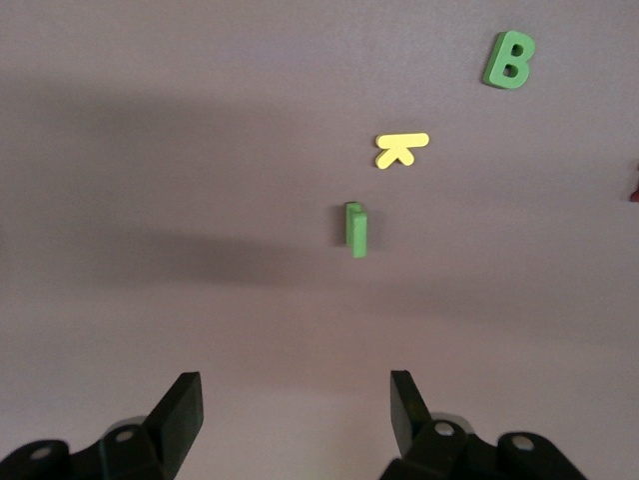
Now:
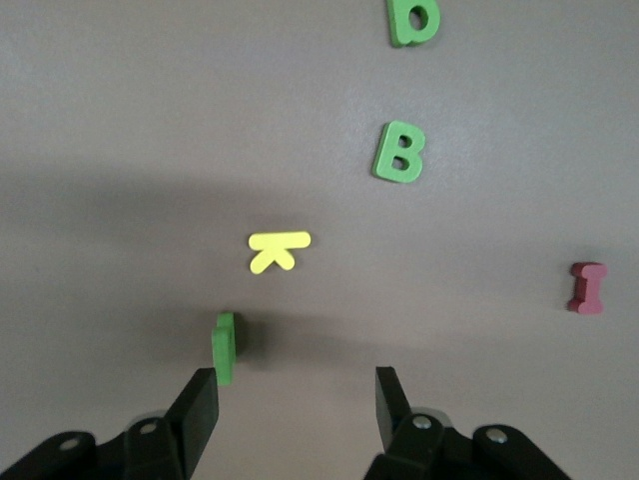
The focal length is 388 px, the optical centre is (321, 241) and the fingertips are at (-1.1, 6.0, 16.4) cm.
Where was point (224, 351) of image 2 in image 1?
[362, 231]
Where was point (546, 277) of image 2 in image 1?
[616, 173]
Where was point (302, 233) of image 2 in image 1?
[421, 134]
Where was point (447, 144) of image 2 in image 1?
[552, 52]
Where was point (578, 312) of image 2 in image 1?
[637, 202]
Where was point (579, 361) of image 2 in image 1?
[632, 244]
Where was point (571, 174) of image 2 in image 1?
out of view
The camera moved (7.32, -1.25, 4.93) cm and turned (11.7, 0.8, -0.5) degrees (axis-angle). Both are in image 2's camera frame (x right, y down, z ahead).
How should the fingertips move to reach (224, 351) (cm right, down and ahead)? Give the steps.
In image 1: (362, 231)
Lens distortion: small
Corrected for the turn = (362, 231) rotated by (-11.7, -0.8, 0.5) degrees = (357, 311)
Parallax in x = 357 − 224 = 133 px
Pixels from centre = 357 − 321 = 36 px
Depth = (focal length × move right − pixels from centre × move ahead) ÷ parallax = (388 × 7.32 − 36 × 4.93) ÷ 133 = (2840.16 − 177.48) ÷ 133 = 2662.68 ÷ 133 = 20.0 cm
Right of the camera = (x − centre x) × depth ÷ focal length = (224 − 321) × 20.0 ÷ 388 = -5.0 cm
Down from the camera = (y − centre y) × depth ÷ focal length = (351 − 241) × 20.0 ÷ 388 = 5.7 cm
From the fingertips = (right, down, depth) − fingertips = (-5.0, 5.7, 20.0) − (-1.1, 6.0, 16.4) = (-3.9, -0.3, 3.6) cm
Between the fingers? no
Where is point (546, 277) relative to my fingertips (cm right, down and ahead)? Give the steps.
In image 1: (616, 173)
Lens distortion: small
Corrected for the turn = (616, 173) rotated by (-11.7, -0.8, 0.5) degrees = (604, 256)
Parallax in x = 604 − 546 = 58 px
Pixels from centre = 604 − 321 = 283 px
Depth = (focal length × move right − pixels from centre × move ahead) ÷ parallax = (388 × 7.32 − 283 × 4.93) ÷ 58 = (2840.16 − 1395.19) ÷ 58 = 1444.97 ÷ 58 = 24.9 cm
Right of the camera ≈ 14.7 cm
Down from the camera ≈ 2.3 cm
From the fingertips = (right, down, depth) − fingertips = (14.7, 2.3, 24.9) − (-1.1, 6.0, 16.4) = (15.8, -3.7, 8.5) cm
Between the fingers? no
